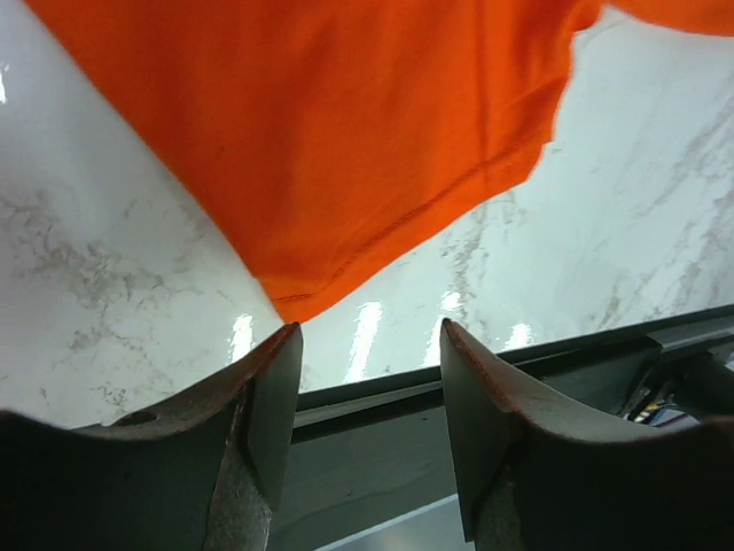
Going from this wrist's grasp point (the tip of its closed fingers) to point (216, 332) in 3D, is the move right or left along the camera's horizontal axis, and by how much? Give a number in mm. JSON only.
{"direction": "left", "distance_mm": 62}

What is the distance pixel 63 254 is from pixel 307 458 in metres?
0.168

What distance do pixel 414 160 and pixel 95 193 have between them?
110 mm

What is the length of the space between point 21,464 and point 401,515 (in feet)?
1.178

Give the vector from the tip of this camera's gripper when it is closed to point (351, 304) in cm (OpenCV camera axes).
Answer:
(-0.9, -0.6, 5.9)

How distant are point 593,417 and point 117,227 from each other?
0.463ft

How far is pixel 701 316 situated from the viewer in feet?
1.479

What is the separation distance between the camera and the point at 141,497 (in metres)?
0.054

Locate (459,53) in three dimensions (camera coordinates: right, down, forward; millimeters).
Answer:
(31, -81, 161)

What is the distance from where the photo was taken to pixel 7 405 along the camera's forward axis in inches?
6.09

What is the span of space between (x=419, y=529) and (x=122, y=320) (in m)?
0.323

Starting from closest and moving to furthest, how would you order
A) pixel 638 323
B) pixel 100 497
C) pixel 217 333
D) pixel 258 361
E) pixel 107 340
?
pixel 100 497
pixel 258 361
pixel 107 340
pixel 217 333
pixel 638 323

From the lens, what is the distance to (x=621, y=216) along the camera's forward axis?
277mm

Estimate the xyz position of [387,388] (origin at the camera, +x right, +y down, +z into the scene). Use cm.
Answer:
(0.8, 6.3, 25.7)

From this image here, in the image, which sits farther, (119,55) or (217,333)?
(217,333)

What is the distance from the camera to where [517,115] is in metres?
0.185

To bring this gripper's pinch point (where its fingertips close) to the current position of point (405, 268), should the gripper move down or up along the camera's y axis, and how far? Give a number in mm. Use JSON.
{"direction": "up", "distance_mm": 23}

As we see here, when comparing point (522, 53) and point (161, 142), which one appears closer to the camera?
point (161, 142)

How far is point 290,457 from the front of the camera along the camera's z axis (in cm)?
24.5

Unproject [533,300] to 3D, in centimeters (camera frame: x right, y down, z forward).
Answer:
(10.0, 1.4, 28.0)

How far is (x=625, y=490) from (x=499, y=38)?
0.536 feet

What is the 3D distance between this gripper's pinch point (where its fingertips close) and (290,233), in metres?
0.048

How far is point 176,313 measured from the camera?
0.549 feet

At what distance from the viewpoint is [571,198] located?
9.56 inches

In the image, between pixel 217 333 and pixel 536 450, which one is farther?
pixel 217 333

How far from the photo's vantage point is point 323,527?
0.977ft

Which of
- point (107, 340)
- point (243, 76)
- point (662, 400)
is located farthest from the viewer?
point (662, 400)
